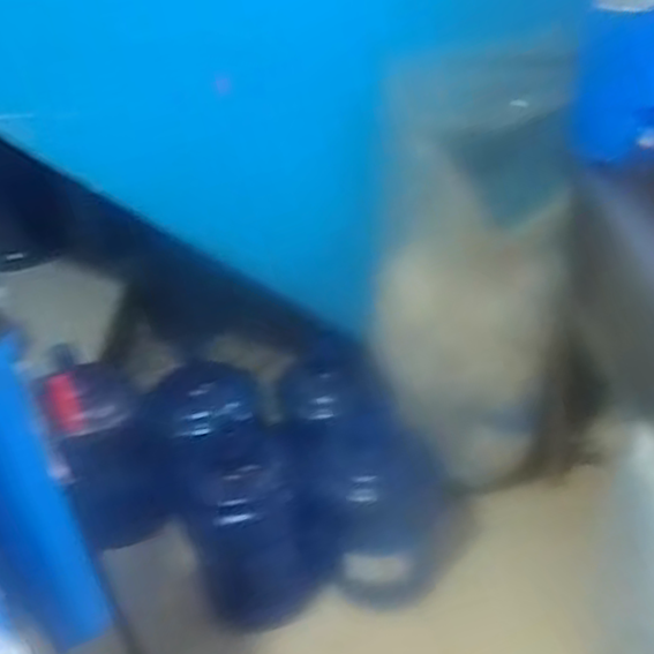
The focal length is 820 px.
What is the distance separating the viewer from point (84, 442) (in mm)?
1857

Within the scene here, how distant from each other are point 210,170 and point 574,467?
1.06 meters

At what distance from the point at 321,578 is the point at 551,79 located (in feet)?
3.52

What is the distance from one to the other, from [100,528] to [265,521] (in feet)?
1.53

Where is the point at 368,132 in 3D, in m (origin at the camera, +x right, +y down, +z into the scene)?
(0.100, -0.406, 1.798)

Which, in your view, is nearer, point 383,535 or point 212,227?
point 383,535

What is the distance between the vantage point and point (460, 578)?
1.77 meters

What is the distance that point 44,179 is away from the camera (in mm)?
2499

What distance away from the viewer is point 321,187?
6.153ft

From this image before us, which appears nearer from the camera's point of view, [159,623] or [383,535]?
[383,535]

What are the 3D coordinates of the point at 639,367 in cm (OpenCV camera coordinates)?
(57.2, 7.5, 142.3)

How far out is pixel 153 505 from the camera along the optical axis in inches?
74.56

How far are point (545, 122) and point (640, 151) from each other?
212 mm

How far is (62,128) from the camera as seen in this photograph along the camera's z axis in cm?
184.0

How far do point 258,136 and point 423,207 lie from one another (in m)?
0.40

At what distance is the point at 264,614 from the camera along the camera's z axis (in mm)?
1581

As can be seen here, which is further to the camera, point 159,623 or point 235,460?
point 159,623

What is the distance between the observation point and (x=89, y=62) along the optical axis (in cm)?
180.3

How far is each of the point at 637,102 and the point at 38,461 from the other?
1093 millimetres

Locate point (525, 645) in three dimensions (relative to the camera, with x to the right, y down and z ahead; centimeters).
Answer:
(45.1, 72.5, 174.4)

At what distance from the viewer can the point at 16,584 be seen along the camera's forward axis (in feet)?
3.47
